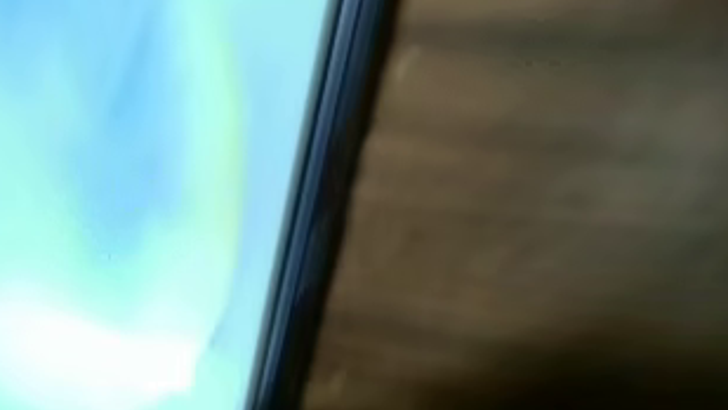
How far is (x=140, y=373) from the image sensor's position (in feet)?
0.35

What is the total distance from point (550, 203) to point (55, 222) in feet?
0.23

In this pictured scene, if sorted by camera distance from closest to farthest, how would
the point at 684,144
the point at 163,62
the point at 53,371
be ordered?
1. the point at 684,144
2. the point at 163,62
3. the point at 53,371

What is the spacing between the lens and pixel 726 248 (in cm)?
7.1

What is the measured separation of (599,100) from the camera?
0.244ft

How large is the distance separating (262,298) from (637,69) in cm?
4.9

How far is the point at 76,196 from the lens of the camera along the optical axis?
106 mm

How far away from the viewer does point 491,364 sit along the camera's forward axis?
8.6 cm

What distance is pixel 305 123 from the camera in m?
0.09

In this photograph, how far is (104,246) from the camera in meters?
0.10

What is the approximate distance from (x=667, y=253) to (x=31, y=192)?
0.09 metres

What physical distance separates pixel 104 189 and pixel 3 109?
0.02m

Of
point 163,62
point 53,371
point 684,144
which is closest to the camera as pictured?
point 684,144

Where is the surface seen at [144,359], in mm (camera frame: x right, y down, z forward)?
(-31, 22, 105)

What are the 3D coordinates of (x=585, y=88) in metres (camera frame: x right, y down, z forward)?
(0.021, -0.011, 0.075)

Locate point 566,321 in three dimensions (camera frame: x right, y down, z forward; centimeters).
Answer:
(2.1, 1.2, 8.0)

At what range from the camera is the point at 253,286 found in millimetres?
93

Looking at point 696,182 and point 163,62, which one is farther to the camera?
point 163,62

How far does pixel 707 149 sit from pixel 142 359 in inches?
2.99

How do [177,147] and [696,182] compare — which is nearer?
[696,182]

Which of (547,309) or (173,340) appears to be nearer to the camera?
(547,309)

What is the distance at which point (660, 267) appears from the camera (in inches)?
2.93
